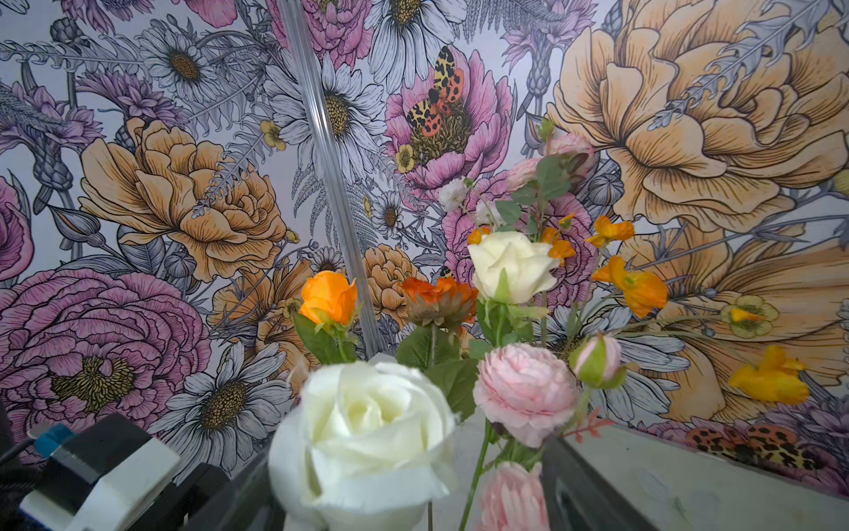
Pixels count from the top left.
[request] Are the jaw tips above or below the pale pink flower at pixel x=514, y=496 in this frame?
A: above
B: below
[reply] A
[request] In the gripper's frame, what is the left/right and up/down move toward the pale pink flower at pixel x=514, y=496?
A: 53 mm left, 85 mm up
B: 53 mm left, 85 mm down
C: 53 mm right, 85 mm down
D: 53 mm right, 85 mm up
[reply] C
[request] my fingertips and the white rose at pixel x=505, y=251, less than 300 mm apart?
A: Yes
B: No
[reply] A
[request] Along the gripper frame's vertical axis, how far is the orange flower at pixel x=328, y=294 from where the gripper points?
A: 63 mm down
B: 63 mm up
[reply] A
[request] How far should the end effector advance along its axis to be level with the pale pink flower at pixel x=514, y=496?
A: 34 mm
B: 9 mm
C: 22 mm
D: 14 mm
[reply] A
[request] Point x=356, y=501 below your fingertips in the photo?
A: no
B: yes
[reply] B
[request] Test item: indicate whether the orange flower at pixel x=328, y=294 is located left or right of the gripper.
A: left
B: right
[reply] A
